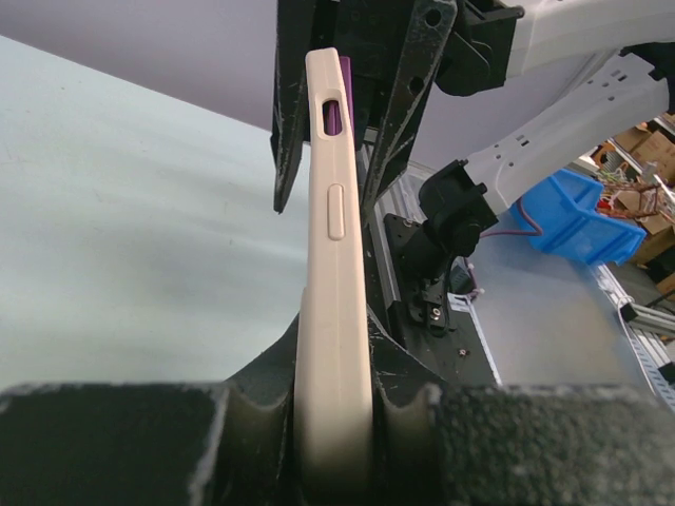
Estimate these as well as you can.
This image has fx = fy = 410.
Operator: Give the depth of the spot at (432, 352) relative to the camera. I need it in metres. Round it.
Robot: 0.47 metres, roughly.
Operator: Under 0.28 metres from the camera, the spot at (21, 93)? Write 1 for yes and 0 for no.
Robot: 0
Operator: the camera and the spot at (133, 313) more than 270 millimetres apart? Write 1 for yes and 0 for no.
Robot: 1
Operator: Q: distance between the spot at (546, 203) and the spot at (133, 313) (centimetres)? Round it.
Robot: Close to 71 centimetres.
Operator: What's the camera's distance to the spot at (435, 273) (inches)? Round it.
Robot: Roughly 21 inches.
